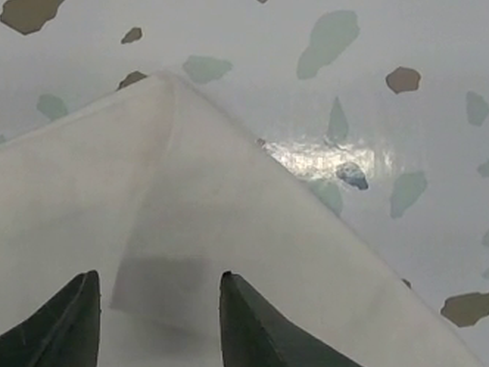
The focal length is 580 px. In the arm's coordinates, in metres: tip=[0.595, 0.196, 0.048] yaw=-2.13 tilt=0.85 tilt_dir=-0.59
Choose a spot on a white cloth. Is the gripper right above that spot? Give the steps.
White cloth: at (146, 190)
Spot straight below the gripper: (155, 275)
Offset right in the image ≈ -0.003 m
Offset up in the image ≈ 0.025 m
Image right, in the arm's axes = (cos(yaw), sin(yaw)) = (cos(-2.13), sin(-2.13)) = (-0.531, -0.848)
Image up, in the arm's axes = (-sin(yaw), cos(yaw)) = (0.848, -0.531)
Move = offset right × image right + offset up × image up = -0.003 × (-0.531, -0.848) + 0.025 × (0.848, -0.531) = (0.023, -0.011) m
New position = tip + move = (0.595, 0.196) + (0.023, -0.011) = (0.618, 0.185) m
Distance to move = √(0.023² + (-0.011)²) = 0.025 m
Lined up (within 0.02 m)? 0.025 ≥ 0.02, so no
